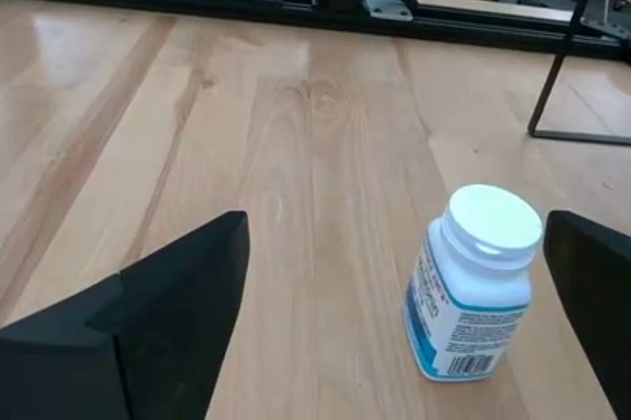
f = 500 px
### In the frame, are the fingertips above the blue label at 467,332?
yes

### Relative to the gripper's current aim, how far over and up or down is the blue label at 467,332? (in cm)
right 3.9; down 9.0

